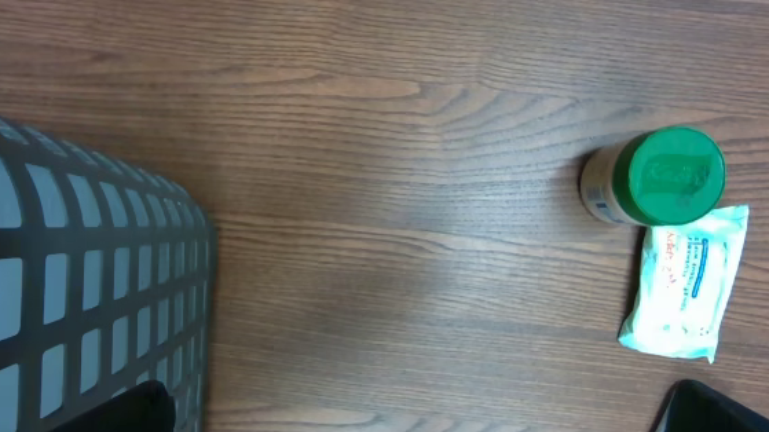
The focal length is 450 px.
1. What is the depth value of the packet?
About 35.3 centimetres.
2. What distance separates the green plastic lid from the camera?
Close to 29.1 centimetres.
3. How far apart are the packet at (691, 253) and the green plastic lid at (670, 169) in real space, point to point?
The distance is about 9.9 centimetres.
4. Width across the green plastic lid, please.
I'd put it at 6.9 centimetres.
